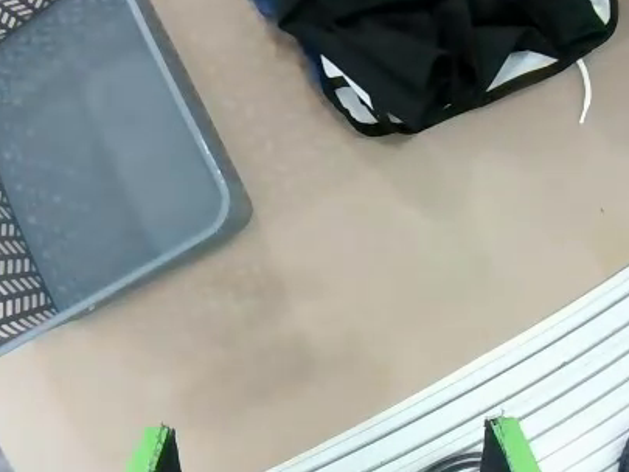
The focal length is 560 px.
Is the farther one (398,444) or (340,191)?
(398,444)

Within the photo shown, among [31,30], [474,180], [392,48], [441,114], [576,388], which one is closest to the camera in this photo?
[392,48]

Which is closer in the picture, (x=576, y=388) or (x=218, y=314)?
(x=218, y=314)

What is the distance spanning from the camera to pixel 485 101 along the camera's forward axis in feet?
1.359

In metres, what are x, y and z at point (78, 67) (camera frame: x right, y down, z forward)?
(-0.214, -0.155, 0.466)

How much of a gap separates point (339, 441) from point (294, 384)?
17.9 centimetres

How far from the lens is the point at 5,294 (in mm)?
408

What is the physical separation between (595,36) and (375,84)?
181mm

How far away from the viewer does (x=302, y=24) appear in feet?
1.267

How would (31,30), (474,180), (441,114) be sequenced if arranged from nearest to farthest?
1. (441,114)
2. (474,180)
3. (31,30)

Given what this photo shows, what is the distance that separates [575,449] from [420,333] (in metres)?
0.300

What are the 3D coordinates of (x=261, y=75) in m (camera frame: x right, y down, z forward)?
(-0.044, -0.134, 0.456)

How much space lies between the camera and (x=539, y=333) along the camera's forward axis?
1.875 ft

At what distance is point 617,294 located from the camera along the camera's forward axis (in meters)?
0.564

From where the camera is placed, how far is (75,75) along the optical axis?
466mm

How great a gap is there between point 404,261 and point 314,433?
16.2 cm

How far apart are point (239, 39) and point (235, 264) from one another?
191 millimetres

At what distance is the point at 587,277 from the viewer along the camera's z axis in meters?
0.432

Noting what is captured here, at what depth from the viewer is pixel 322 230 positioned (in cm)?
45.1

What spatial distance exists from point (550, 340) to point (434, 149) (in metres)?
0.276

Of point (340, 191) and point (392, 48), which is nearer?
point (392, 48)

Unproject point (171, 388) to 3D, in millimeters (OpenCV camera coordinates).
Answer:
(-123, 131, 462)

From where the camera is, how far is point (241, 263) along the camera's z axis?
1.497ft
